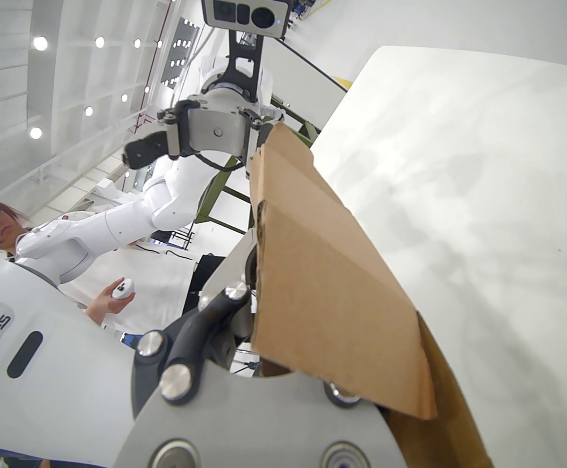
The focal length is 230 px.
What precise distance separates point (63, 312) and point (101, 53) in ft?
20.009

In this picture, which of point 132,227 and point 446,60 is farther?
point 132,227

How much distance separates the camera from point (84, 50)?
3456 millimetres

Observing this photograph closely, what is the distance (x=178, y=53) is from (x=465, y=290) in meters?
7.259

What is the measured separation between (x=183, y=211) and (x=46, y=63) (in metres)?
5.278

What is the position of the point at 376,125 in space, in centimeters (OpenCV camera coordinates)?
(16.7, -19.6, 39.3)

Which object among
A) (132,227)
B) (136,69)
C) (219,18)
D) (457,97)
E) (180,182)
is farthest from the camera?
(136,69)

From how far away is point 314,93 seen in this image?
1.269m

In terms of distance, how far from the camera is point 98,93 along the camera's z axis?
432.4 cm

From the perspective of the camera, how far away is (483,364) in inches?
6.89

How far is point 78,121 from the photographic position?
417.8cm

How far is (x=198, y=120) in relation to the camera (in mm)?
185

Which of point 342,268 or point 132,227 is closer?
point 342,268

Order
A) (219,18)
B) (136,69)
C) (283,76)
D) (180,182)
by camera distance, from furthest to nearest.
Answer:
(136,69)
(283,76)
(180,182)
(219,18)

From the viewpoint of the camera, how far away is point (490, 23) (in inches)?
31.75

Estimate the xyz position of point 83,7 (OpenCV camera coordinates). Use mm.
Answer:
(-3380, -3829, 2994)

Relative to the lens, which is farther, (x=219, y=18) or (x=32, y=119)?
(x=32, y=119)

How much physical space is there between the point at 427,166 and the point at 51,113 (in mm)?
5870

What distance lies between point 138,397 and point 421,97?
435 millimetres

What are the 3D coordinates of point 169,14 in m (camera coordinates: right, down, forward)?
(-2.747, -5.285, 4.671)

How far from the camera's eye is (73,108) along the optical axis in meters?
3.919

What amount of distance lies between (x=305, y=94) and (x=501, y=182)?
1329 mm

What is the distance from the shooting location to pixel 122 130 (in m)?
5.441
